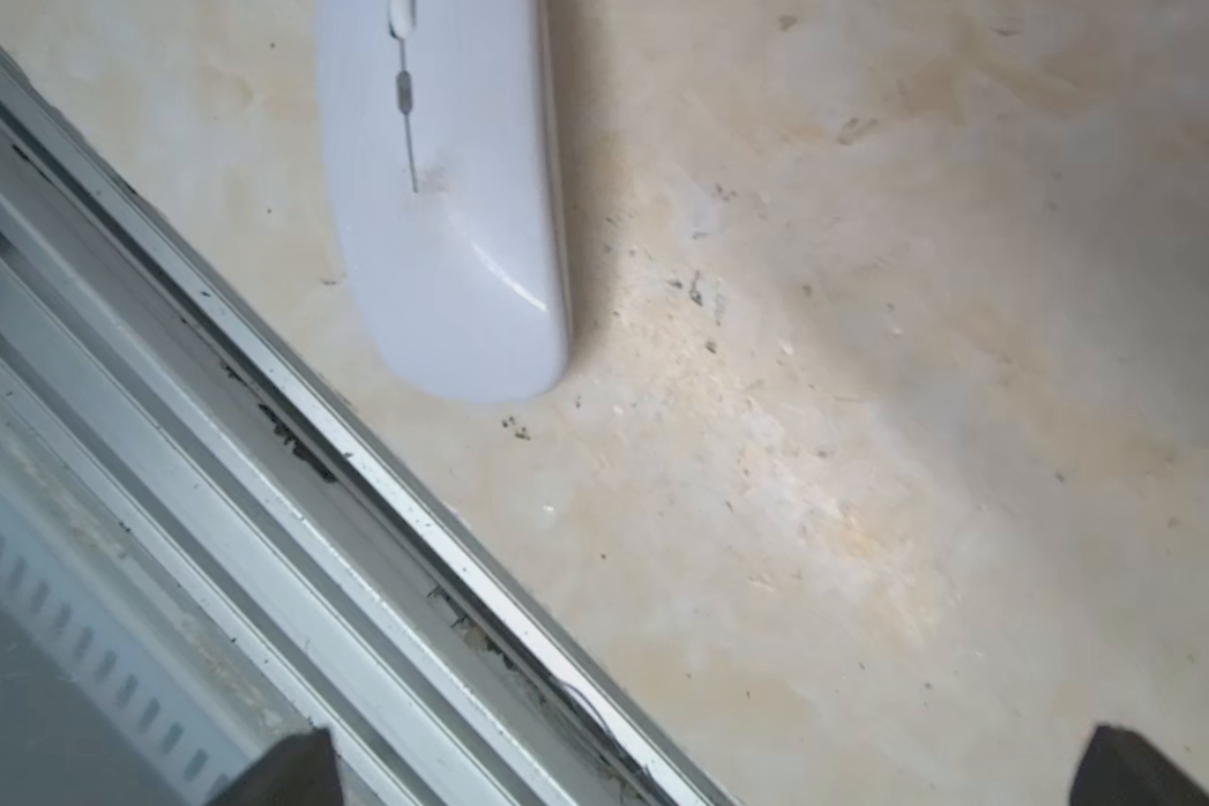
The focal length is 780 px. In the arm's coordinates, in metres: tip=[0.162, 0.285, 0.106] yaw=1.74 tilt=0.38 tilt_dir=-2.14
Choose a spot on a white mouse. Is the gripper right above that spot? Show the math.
White mouse: at (433, 74)
Going straight down, the gripper lands at: (831, 450)
Error right in the image ≈ -0.086 m
Error up in the image ≈ 0.079 m
Image right, in the arm's axes = (cos(yaw), sin(yaw)) = (cos(1.74), sin(1.74)) = (-0.168, 0.986)
Image up, in the arm's axes = (-sin(yaw), cos(yaw)) = (-0.986, -0.168)
Move = error right × image right + error up × image up = -0.086 × (-0.168, 0.986) + 0.079 × (-0.986, -0.168) = (-0.063, -0.098) m
New position = tip + move = (0.162, 0.285) + (-0.063, -0.098) = (0.099, 0.187) m
Distance to move = √((-0.063)² + (-0.098)²) = 0.117 m
Lined up (within 0.02 m)? 0.117 ≥ 0.02, so no
